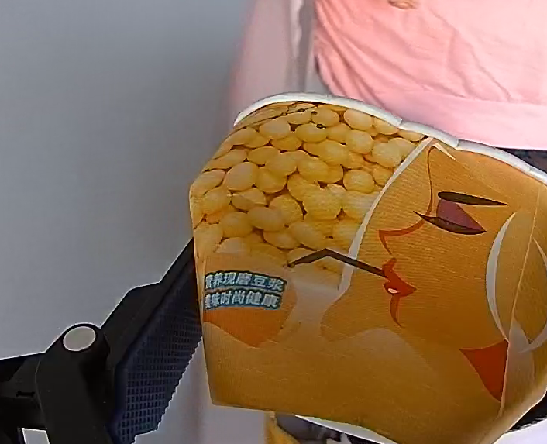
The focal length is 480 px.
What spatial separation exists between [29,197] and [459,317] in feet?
0.550

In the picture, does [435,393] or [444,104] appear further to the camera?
[444,104]

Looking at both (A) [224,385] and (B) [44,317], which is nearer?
(A) [224,385]

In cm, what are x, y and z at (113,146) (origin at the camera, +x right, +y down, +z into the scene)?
(-6.6, -2.7, 18.7)

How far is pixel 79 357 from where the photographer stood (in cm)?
8.1

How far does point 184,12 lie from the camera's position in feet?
0.714

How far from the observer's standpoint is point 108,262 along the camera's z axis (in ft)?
0.545

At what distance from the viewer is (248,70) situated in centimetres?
22.2

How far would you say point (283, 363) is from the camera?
0.091 m

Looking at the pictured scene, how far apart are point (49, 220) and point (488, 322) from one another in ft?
0.520

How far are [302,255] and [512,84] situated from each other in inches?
32.78

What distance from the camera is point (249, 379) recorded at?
91mm

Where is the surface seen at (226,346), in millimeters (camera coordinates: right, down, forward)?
(-10, 25, 93)

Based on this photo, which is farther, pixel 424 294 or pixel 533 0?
pixel 533 0

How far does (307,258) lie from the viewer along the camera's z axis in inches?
3.83

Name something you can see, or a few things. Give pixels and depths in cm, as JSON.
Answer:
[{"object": "crushed paper cup", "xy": [380, 286], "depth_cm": 9.4}]

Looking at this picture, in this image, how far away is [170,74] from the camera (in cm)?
20.1
